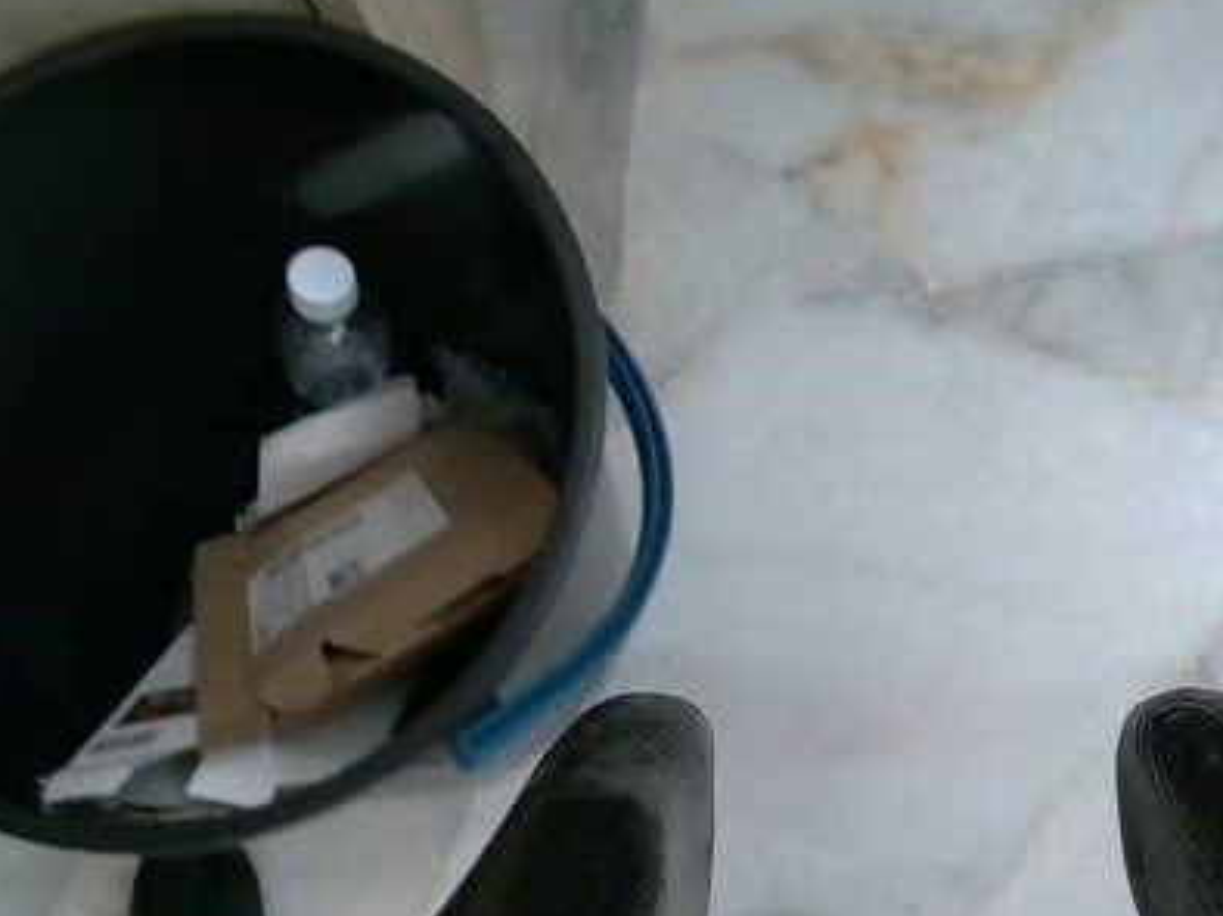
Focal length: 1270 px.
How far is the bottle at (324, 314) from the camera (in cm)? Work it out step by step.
Actual span ≈ 6.6 cm
Endpoints: (303, 249), (353, 399)
Span in the image = √((353 − 303)² + (399 − 249)²) = 158 px
Distance from the camera = focal length × actual span ÷ span in the image = 1270 × 6.6 ÷ 158 = 53.1 cm
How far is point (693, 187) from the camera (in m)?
0.68
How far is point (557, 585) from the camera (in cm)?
41.8
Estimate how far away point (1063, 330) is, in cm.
66.2
